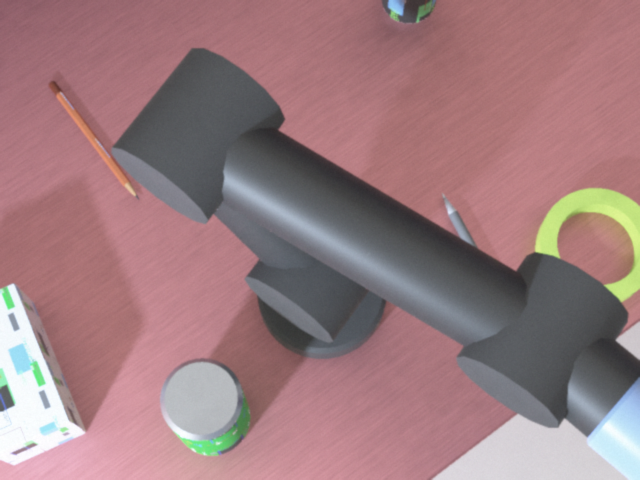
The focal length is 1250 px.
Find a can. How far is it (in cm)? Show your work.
Location: (205, 406)
Edge pixels: (169, 425), (241, 389)
Size in the image = sqrt((241 - 169)^2 + (425 - 389)^2) = 80 px
Physical size ≈ 6.4 cm
Distance = focal length * physical size / size in the image = 1250 * 6.4 / 80 = 100.0 cm
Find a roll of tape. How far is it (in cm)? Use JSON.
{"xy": [603, 205], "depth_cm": 113.7}
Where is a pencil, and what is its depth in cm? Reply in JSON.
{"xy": [92, 137], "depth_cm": 116.9}
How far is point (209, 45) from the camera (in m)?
1.203
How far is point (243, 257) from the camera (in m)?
1.146
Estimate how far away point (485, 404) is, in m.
1.110
